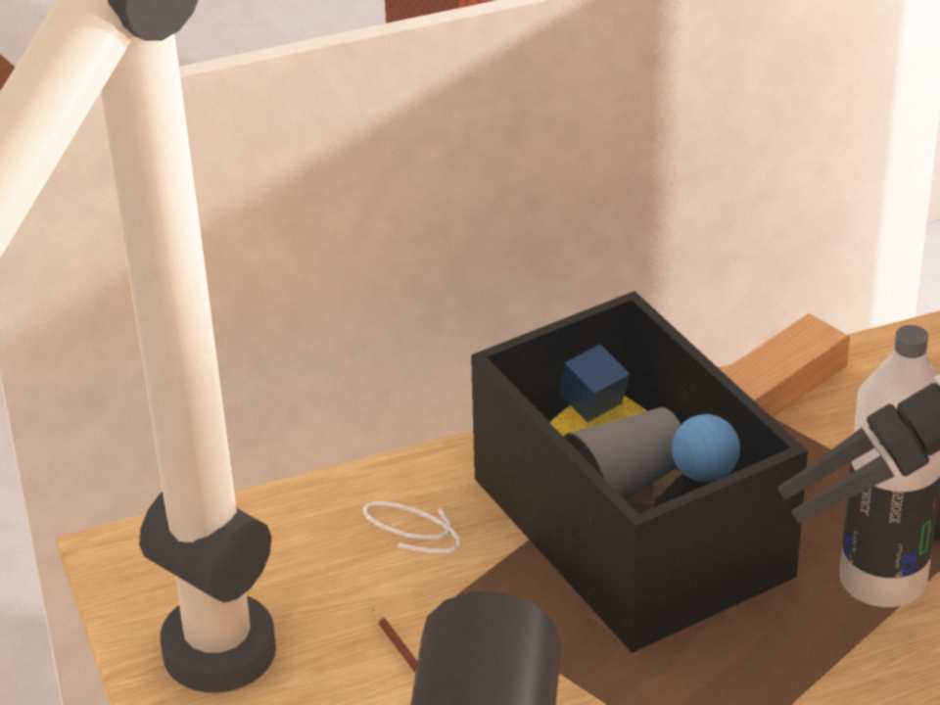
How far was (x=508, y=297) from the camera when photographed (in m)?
2.743

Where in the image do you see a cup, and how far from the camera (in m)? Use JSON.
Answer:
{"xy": [630, 449], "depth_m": 2.354}

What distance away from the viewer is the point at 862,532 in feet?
7.660

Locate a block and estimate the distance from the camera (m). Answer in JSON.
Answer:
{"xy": [791, 363], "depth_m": 2.608}

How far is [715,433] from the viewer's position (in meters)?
2.329

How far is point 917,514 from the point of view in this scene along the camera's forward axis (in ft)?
7.565

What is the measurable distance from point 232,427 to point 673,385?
1.755 feet

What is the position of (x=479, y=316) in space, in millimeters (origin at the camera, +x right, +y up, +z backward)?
(11, 41, -2745)

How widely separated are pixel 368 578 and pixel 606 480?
0.275 metres

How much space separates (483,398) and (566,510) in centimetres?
16.1

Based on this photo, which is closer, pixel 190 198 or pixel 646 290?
pixel 190 198

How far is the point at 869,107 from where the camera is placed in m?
2.763

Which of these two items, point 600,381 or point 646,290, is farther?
point 646,290

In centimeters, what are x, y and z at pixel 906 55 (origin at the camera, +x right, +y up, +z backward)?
(49.8, 34.0, -273.6)

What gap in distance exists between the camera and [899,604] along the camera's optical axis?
2.379m

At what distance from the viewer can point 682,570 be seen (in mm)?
2309

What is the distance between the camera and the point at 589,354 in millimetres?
2459

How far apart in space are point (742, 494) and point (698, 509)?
2.05 inches
